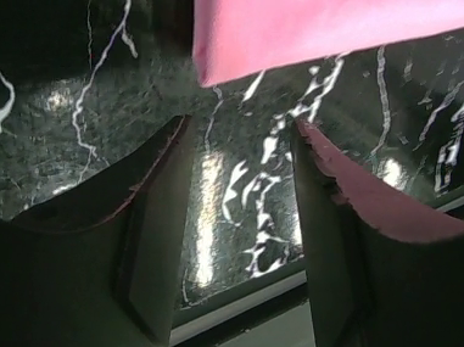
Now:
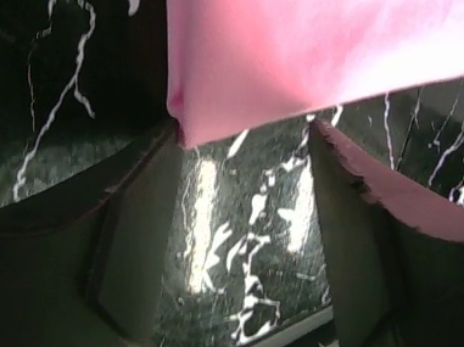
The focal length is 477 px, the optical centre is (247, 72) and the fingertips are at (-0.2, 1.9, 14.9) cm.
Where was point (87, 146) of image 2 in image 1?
[130, 82]
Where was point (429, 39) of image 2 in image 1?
[413, 0]
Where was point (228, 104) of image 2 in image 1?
[242, 52]
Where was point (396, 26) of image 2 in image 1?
out of view
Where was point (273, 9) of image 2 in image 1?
out of view
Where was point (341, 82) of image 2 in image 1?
[338, 35]
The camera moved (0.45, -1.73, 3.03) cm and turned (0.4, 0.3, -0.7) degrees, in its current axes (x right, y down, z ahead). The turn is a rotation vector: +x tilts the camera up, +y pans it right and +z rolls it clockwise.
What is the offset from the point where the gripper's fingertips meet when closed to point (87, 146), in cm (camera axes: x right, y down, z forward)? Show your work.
Match in image 1: (130, 82)
Lens distortion: small
Without the rotation = (130, 82) rotated by (-0.4, -0.3, 0.7) degrees = (127, 84)
Parallax in y = 84 - 146 = -62 px
Pixels from centre = 84 - 72 = 12 px
Depth = (focal length * move down - pixels from centre * move ahead) / parallax = (477 * (-1.73) - 12 * 3.03) / (-62) = (-825.21 - 36.36) / (-62) = -861.57 / (-62) = 13.9 cm
Right of the camera = (x - centre x) * depth / focal length = (87 - 247) * 13.9 / 477 = -4.7 cm
Down from the camera = (y - centre y) * depth / focal length = (146 - 72) * 13.9 / 477 = 2.2 cm
Offset = (right, down, depth) - fingertips = (-4.7, 2.2, 13.9) - (-0.2, 1.9, 14.9) = (-4.5, 0.3, -1.0) cm
Would closing now pinch that exact spot? maybe
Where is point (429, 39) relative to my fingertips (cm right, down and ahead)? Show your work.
Match in image 1: (413, 0)
Lens distortion: small
Without the rotation = (413, 0) rotated by (-0.4, -0.3, 0.7) degrees = (411, 6)
Parallax in y = 6 - 39 = -33 px
Pixels from centre = 6 - 72 = -66 px
Depth = (focal length * move down - pixels from centre * move ahead) / parallax = (477 * (-1.73) - (-66) * 3.03) / (-33) = (-825.21 - (-199.98)) / (-33) = -625.23 / (-33) = 18.9 cm
Right of the camera = (x - centre x) * depth / focal length = (429 - 247) * 18.9 / 477 = 7.2 cm
Down from the camera = (y - centre y) * depth / focal length = (39 - 72) * 18.9 / 477 = -1.3 cm
Offset = (right, down, depth) - fingertips = (7.2, -1.3, 18.9) - (-0.2, 1.9, 14.9) = (7.4, -3.2, 4.0) cm
Would closing now pinch that exact spot? no
